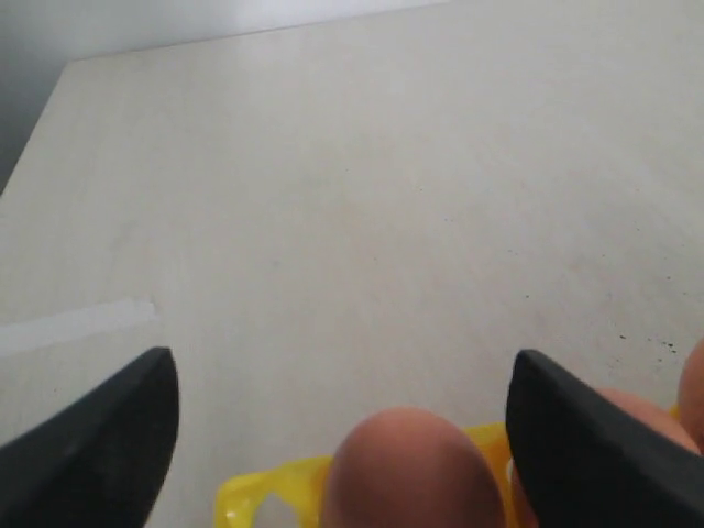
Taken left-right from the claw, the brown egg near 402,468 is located 1.1 cm to the right.
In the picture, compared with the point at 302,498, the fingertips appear higher.
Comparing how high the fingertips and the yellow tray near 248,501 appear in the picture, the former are higher.
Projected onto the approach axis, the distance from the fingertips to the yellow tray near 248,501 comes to 1.6 cm.
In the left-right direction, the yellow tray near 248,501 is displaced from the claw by 2.8 cm to the left.
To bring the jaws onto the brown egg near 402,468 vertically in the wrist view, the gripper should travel 0.9 cm down.
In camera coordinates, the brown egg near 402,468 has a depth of 10.9 cm.
